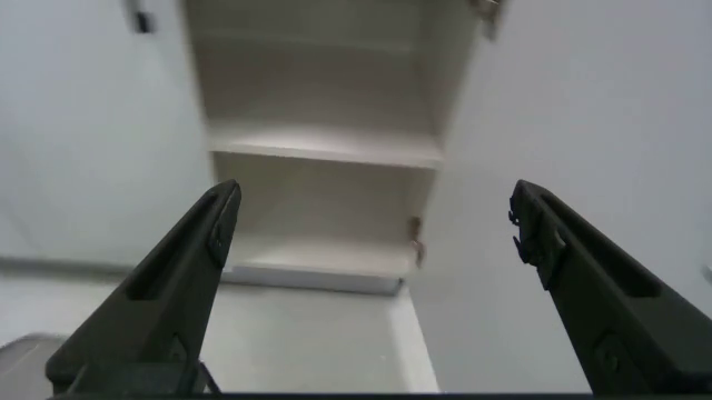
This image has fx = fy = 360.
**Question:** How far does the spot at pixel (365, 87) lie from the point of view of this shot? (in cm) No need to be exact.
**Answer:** around 72 cm

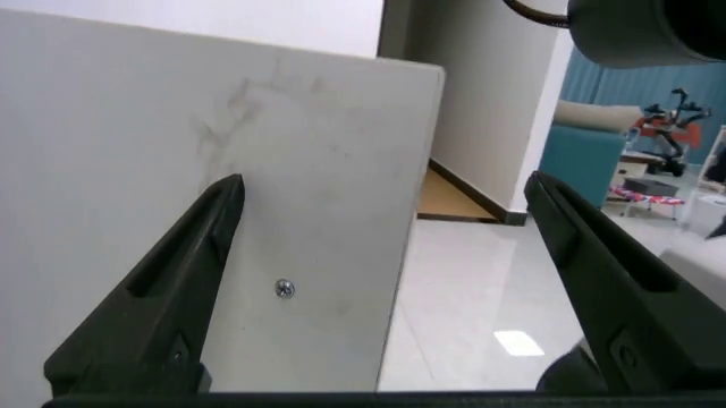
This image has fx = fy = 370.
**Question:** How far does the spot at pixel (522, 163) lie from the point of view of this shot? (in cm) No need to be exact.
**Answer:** around 180 cm

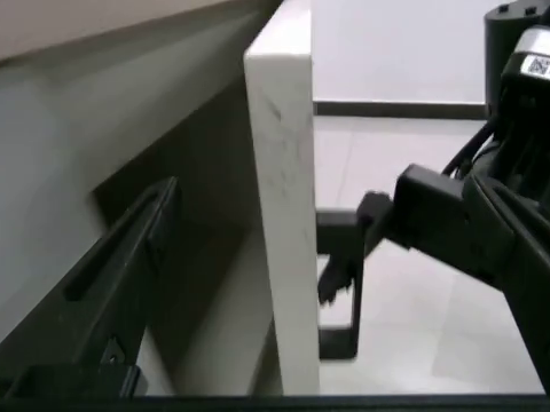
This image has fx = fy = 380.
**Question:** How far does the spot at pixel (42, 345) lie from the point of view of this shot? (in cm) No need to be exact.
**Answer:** around 7 cm

